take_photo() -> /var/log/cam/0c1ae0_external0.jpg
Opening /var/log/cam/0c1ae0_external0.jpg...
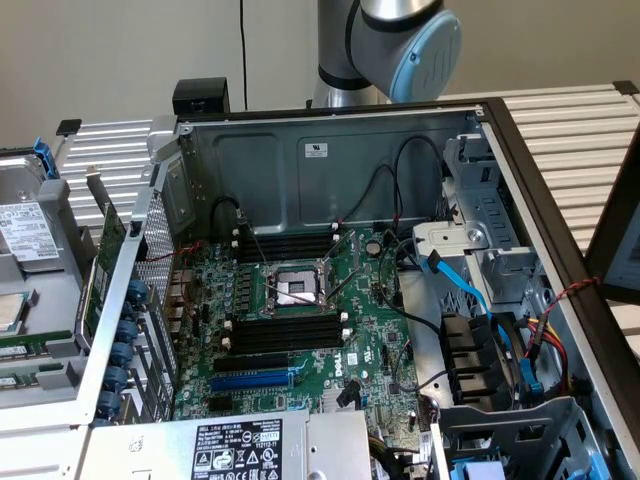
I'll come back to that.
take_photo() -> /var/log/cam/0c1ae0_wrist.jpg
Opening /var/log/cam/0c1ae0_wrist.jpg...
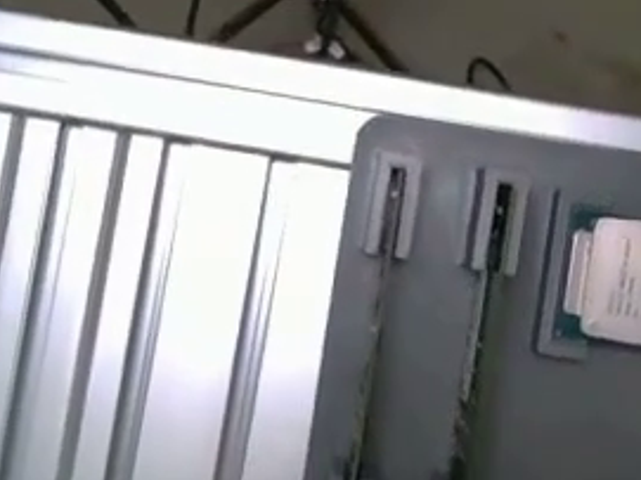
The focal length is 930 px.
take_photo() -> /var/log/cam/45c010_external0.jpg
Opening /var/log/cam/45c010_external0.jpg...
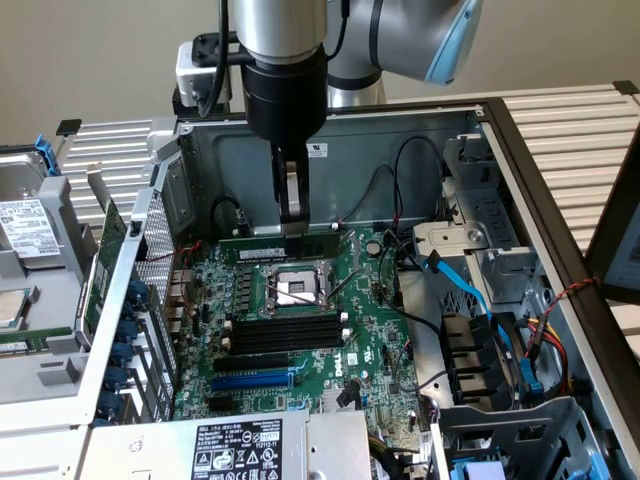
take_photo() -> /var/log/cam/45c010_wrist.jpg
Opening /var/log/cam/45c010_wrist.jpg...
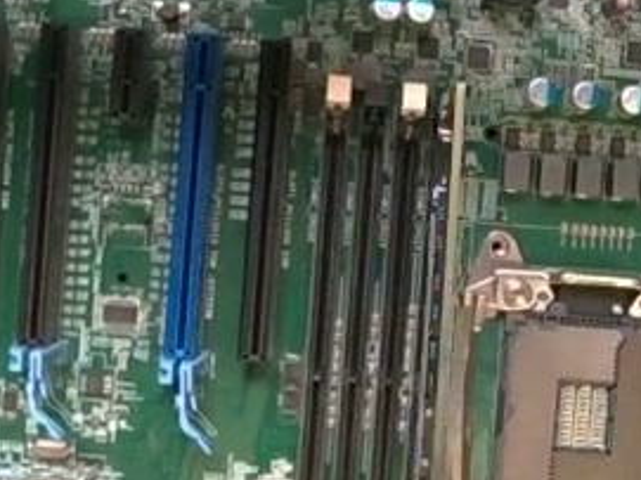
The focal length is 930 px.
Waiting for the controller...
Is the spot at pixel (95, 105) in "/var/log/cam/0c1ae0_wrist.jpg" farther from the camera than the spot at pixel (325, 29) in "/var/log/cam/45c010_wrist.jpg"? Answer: Yep.
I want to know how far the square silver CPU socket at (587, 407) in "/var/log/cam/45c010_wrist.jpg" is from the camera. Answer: 272 millimeters.
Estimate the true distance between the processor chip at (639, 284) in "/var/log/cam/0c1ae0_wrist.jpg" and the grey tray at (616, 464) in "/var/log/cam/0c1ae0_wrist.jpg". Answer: 65 millimeters.
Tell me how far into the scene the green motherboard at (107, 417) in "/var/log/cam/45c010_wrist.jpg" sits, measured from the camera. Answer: 274 millimeters.
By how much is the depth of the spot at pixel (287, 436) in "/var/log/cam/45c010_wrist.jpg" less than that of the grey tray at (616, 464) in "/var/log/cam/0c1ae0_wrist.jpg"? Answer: 54 millimeters.
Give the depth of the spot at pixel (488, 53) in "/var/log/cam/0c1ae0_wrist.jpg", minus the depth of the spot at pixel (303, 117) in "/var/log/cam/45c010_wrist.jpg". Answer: 912 millimeters.
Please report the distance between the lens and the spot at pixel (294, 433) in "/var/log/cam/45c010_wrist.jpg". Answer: 274 millimeters.
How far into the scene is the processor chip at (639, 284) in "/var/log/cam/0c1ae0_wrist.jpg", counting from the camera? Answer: 314 millimeters.
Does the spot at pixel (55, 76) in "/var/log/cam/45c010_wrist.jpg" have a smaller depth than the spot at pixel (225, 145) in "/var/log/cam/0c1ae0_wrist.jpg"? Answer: Yep.
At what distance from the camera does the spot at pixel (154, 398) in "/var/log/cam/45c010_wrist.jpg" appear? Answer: 274 millimeters.
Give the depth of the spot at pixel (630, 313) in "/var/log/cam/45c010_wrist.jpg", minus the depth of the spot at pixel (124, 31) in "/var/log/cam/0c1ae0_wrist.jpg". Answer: -74 millimeters.
